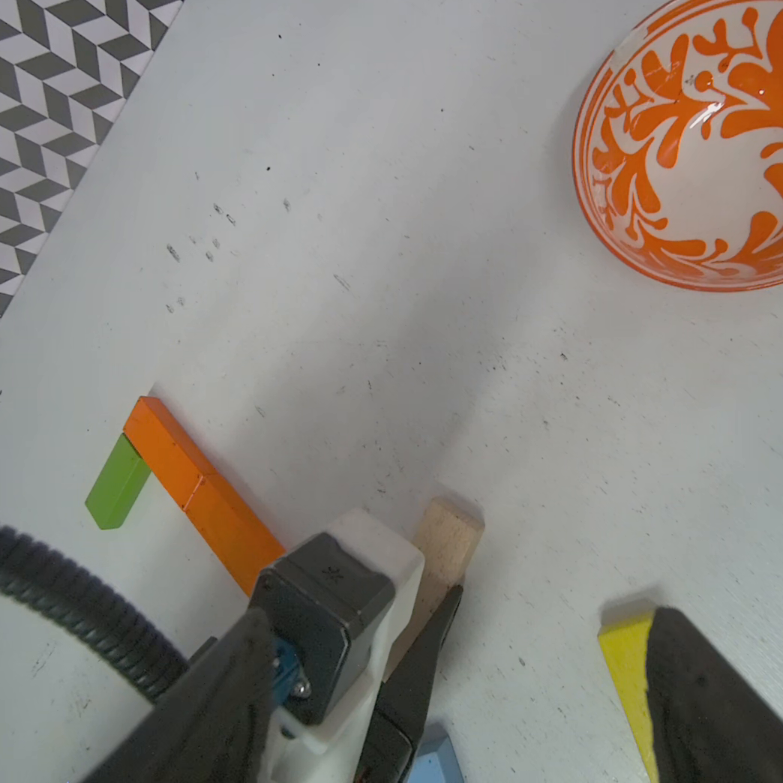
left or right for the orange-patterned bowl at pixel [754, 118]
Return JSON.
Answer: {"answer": "right"}
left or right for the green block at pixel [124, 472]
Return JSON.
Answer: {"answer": "left"}
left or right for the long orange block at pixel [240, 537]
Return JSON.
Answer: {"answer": "left"}
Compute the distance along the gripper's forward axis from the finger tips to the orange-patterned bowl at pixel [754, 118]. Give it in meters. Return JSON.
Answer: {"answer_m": 0.187}
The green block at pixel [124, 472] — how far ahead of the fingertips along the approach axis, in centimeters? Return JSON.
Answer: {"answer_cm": 21.7}
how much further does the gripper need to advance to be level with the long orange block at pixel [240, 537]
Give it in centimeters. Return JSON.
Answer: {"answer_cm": 16.0}
